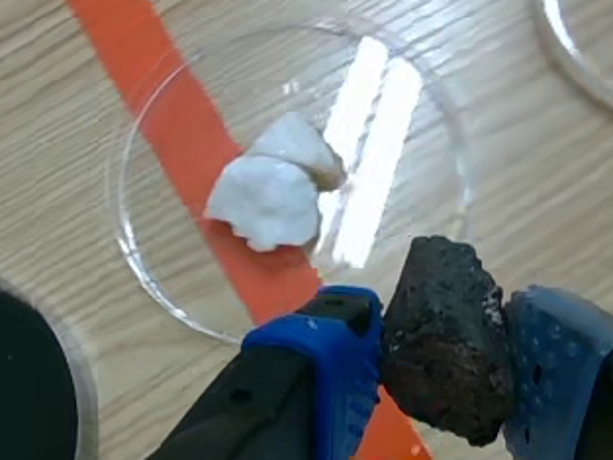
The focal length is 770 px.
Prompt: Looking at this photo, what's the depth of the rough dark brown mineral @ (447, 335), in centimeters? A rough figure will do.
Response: Looks like 13 cm.

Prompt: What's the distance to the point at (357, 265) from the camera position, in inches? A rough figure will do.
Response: Its depth is about 8 in.

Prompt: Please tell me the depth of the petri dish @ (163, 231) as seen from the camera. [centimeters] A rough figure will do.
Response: Roughly 21 cm from the viewpoint.

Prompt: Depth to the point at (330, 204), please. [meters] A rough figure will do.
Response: It's roughly 0.21 m from the lens.

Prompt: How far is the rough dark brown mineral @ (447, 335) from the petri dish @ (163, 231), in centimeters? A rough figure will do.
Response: Roughly 10 cm.

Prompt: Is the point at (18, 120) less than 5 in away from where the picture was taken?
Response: no

